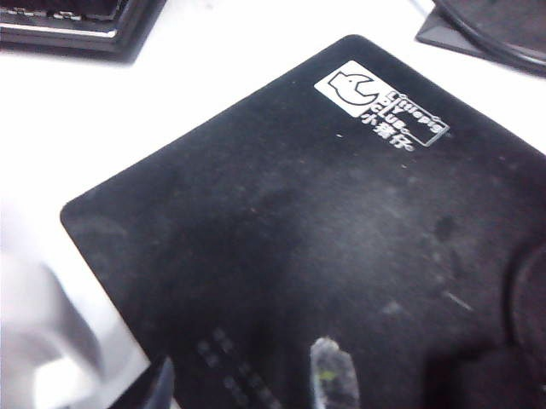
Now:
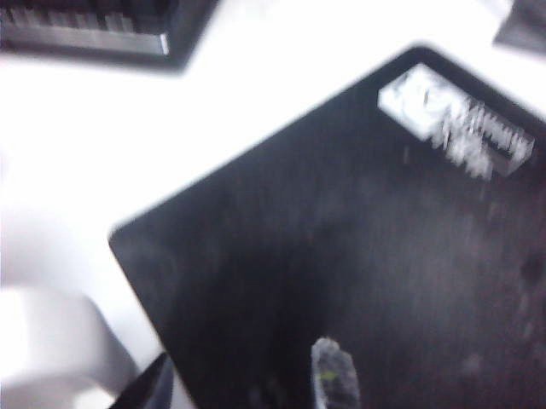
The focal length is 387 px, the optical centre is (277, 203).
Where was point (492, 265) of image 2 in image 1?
[411, 225]
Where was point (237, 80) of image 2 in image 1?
[185, 70]
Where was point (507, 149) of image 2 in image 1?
[425, 126]
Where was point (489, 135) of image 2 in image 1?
[411, 114]
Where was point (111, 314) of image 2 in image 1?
[65, 286]
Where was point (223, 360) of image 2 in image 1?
[173, 319]
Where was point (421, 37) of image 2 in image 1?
[354, 33]
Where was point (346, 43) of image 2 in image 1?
[287, 37]
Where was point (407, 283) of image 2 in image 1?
[338, 244]
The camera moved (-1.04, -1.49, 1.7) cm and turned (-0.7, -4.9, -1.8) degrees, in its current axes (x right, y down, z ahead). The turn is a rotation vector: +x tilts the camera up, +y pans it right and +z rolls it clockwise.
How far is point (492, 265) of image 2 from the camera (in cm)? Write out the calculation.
Match in image 1: (411, 225)
Lens distortion: small
Corrected for the turn = (411, 225) rotated by (0.7, 4.9, 1.8) degrees = (448, 226)
Shift in x = 448 - 492 = -44 px
Pixels from centre = 448 - 277 = 171 px
Depth = (focal length × move right - pixels from centre × move ahead) / shift = (387 × (-1.04) - 171 × 1.7) / (-44) = (-402.48 - 290.7) / (-44) = -693.18 / (-44) = 15.8 cm
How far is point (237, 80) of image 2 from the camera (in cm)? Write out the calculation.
Match in image 1: (185, 70)
Lens distortion: small
Corrected for the turn = (185, 70) rotated by (0.7, 4.9, 1.8) degrees = (223, 65)
Shift in y = 65 - 80 = -15 px
Pixels from centre = 65 - 203 = -138 px
Depth = (focal length × move down - pixels from centre × move ahead) / shift = (387 × (-1.49) - (-138) × 1.7) / (-15) = (-576.63 - (-234.6)) / (-15) = -342.03 / (-15) = 22.8 cm
